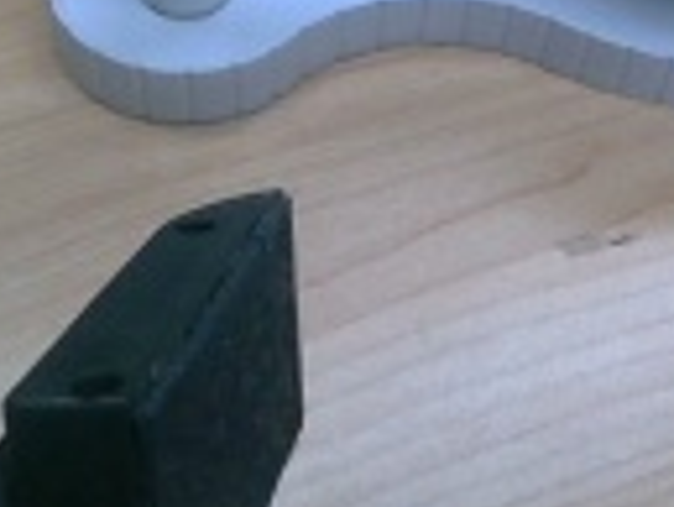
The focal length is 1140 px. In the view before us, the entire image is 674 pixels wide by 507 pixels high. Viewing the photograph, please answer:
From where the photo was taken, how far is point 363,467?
8.43 inches

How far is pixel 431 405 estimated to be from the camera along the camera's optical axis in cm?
22.2

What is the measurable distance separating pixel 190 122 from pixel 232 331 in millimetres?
178

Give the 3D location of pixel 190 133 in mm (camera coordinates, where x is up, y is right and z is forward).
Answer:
(27, -31, 257)

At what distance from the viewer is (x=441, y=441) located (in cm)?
21.7

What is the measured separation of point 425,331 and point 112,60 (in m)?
0.088

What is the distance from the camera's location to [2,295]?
0.760ft

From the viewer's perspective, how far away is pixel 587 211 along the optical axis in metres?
0.250

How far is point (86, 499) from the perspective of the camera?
7.2 cm

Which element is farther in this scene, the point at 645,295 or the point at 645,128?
the point at 645,128

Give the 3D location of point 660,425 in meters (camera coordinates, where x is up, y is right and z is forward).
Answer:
(-0.035, 0.065, 0.221)

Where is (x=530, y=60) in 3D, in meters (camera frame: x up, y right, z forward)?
(0.048, 0.048, 0.275)

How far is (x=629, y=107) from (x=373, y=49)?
0.209ft

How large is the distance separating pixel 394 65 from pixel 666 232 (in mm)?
76

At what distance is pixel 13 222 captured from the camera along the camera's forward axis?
242mm

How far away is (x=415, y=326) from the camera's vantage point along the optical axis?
0.231 metres

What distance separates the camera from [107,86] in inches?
10.02

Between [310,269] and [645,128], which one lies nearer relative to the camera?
[310,269]

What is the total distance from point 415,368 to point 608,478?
4.3 cm

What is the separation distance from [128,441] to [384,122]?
0.197 metres
